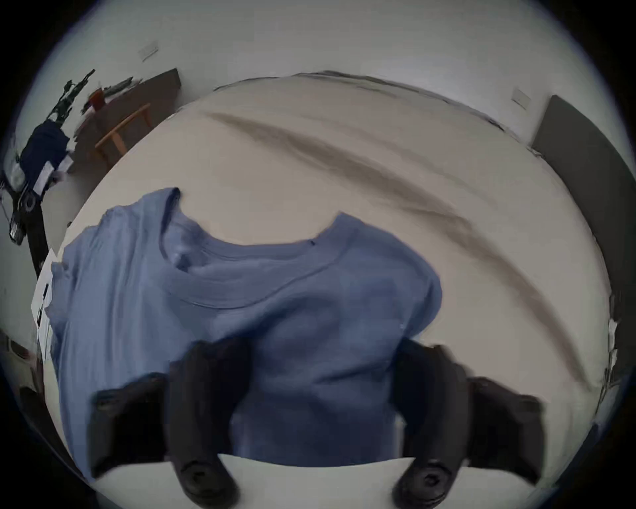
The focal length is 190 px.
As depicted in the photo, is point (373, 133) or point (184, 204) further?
point (373, 133)

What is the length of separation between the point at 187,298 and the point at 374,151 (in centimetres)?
23.6

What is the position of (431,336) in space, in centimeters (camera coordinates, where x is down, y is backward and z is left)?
(4.9, -9.4, -6.8)

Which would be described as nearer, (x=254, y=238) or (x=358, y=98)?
(x=254, y=238)

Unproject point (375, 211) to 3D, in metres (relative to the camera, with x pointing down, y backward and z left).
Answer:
(-0.035, -0.142, -0.045)

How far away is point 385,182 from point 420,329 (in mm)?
129

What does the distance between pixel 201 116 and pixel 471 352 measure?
0.63m

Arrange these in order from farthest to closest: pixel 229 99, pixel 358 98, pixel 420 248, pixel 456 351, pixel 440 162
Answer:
pixel 229 99 → pixel 358 98 → pixel 440 162 → pixel 420 248 → pixel 456 351

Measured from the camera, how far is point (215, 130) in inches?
10.02

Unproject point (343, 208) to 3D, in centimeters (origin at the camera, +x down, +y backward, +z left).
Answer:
(-3.6, -14.3, -2.0)

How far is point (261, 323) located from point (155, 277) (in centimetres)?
10.9

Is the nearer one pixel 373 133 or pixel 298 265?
pixel 298 265

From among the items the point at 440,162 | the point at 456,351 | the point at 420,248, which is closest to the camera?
the point at 456,351

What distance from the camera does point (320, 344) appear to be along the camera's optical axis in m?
0.10

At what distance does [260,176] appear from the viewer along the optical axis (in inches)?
6.62

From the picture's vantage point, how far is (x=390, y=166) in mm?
175

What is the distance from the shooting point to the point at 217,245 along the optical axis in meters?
0.13

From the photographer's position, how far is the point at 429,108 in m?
0.36

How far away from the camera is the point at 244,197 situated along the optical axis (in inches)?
6.03

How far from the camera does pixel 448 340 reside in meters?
0.09

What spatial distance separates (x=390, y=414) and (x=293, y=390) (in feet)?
0.19

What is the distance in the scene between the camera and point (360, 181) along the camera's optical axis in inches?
6.35

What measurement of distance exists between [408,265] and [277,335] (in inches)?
3.81
